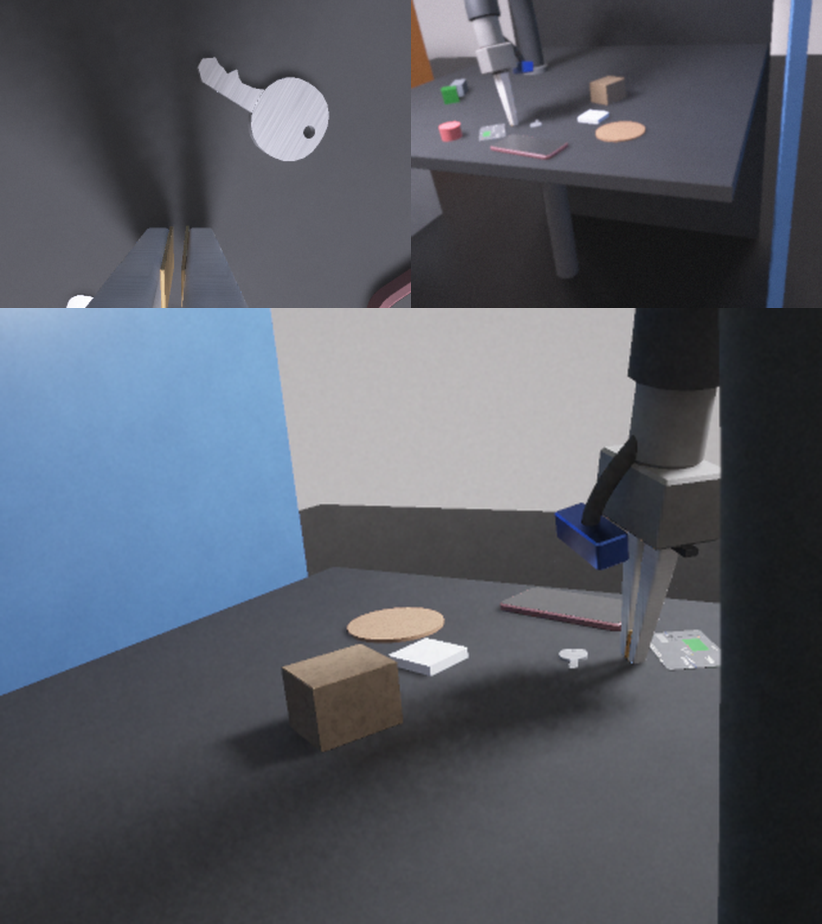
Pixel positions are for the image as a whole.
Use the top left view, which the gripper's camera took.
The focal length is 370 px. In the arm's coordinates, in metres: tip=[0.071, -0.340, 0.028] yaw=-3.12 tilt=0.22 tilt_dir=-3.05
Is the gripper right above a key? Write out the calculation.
Key: at (274, 111)
Spot straight below the gripper: (178, 242)
Offset right in the picture ≈ 0.029 m
Offset up in the picture ≈ 0.039 m
Picture right, in the arm's axes = (cos(yaw), sin(yaw)) = (cos(-3.12), sin(-3.12)) = (-1.000, -0.022)
Picture up, in the arm's axes = (-sin(yaw), cos(yaw)) = (0.022, -1.000)
Move = offset right * picture right + offset up * picture up = 0.029 * (-1.000, -0.022) + 0.039 * (0.022, -1.000) = (-0.028, -0.040) m
Goal = tip + move = (0.071, -0.340) + (-0.028, -0.040) = (0.043, -0.380) m
Length of the move = sqrt((-0.028)^2 + (-0.040)^2) = 0.049 m
Lined up (within 0.02 m)? 0.049 >= 0.02, so no
